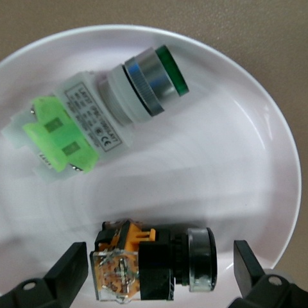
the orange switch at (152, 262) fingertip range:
1.3 in
